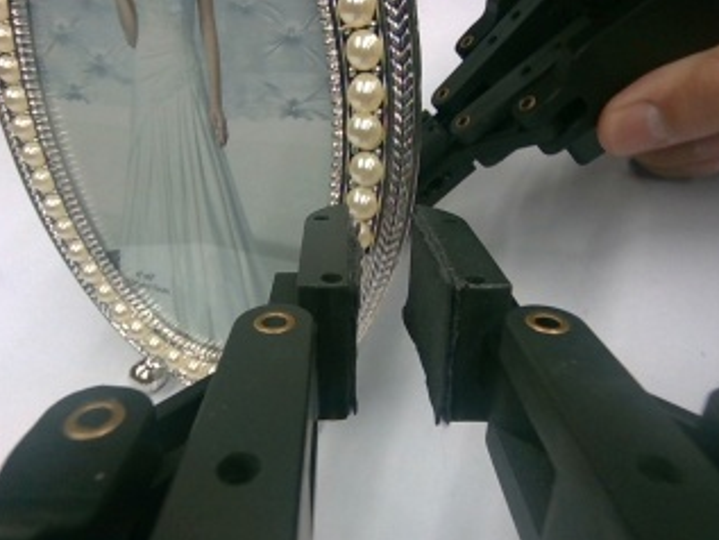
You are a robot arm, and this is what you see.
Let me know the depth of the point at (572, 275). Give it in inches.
7.2 inches
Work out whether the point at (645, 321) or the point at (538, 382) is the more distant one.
the point at (645, 321)
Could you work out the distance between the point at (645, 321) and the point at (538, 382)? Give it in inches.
4.9 inches
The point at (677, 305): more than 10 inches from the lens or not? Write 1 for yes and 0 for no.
0
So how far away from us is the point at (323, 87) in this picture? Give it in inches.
4.6 inches
